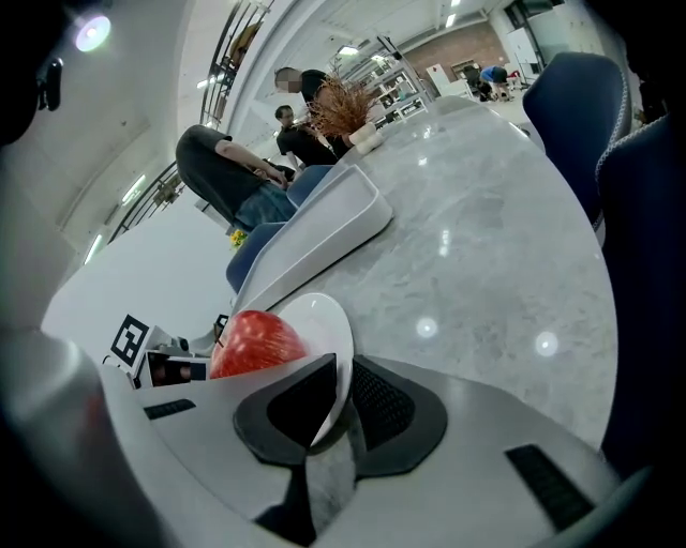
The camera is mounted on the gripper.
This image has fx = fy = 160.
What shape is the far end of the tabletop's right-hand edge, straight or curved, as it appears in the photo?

It appears curved in the photo.

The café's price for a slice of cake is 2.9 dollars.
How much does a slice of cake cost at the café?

A slice of cake costs 2.9 dollars.

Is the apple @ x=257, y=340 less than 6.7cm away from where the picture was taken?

nope

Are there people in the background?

Yes, several people.

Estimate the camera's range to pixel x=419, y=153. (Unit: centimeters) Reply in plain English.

Approximately 22cm.

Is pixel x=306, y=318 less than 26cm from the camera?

yep

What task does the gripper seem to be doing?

It seems to be gripping or handling a white plate at the table.

